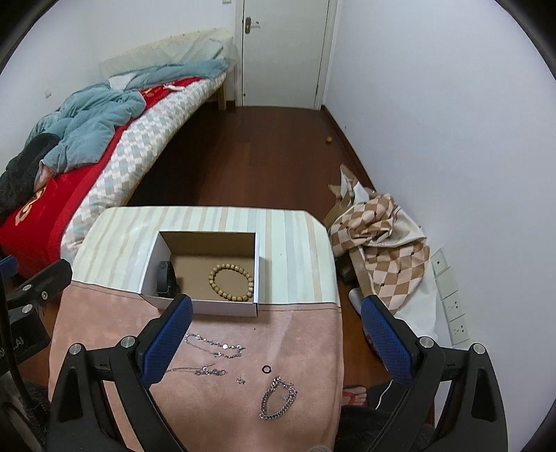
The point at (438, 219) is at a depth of 0.634 meters.
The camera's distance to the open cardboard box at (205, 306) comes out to 0.288 meters.
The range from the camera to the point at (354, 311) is 0.782 meters.
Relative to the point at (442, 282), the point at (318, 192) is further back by 0.609 meters.
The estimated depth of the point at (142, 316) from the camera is 0.307 meters.
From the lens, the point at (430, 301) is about 0.605 meters away.
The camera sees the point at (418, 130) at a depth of 0.686 meters.
